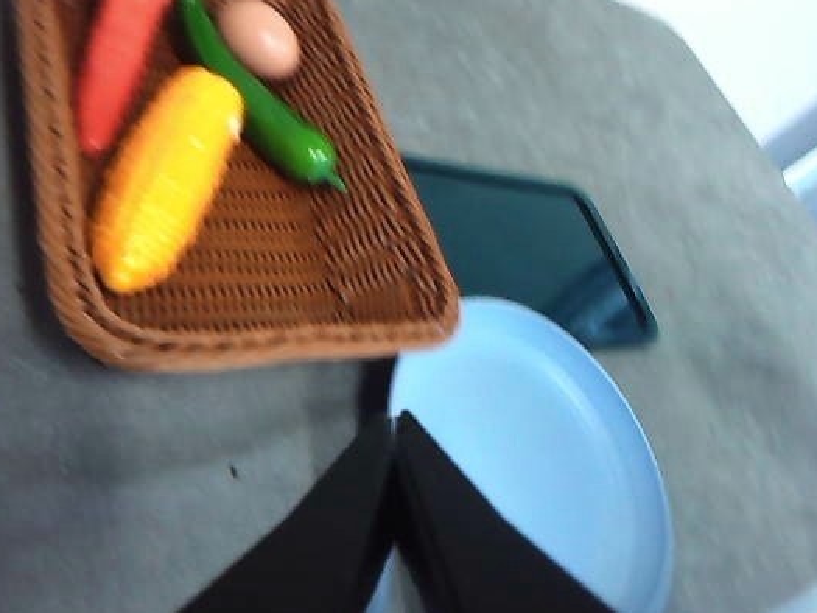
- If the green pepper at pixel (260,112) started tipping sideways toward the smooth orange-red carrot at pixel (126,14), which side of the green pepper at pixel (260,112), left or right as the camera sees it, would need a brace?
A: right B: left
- B: left
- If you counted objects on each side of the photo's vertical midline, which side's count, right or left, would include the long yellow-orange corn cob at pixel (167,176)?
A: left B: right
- A: left
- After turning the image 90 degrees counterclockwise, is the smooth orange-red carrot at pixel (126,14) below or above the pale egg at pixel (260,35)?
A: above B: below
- B: below
